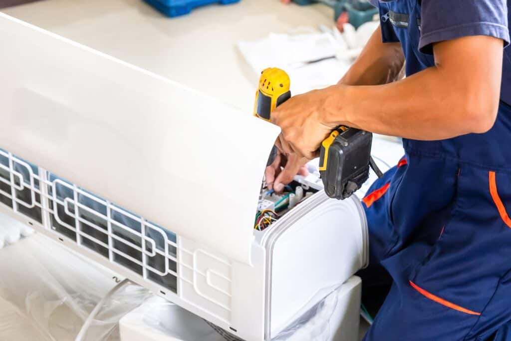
Q1. Please estimate the real-world length of the cordless drill at (x=333, y=150), taking its longest visible dimension. [meters] Number only.
A1. 0.20

Q2. Can you tell how far the cordless drill at (x=333, y=150) is from the camera (meters)? Number only.
A2. 1.45

